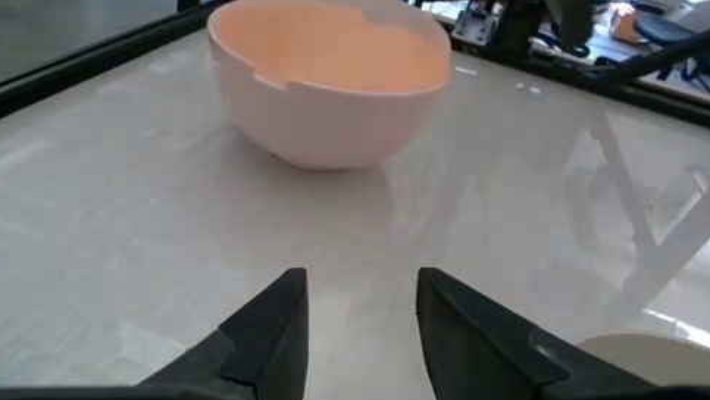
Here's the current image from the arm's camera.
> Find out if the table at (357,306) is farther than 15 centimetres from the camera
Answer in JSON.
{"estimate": true}
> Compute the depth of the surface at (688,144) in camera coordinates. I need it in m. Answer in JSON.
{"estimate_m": 0.616}
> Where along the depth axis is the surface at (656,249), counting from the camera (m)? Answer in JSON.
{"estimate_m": 0.405}
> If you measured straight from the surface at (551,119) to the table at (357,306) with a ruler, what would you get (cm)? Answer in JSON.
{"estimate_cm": 41.5}
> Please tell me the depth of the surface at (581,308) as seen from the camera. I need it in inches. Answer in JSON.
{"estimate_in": 12.7}
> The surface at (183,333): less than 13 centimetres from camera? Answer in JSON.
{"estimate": false}
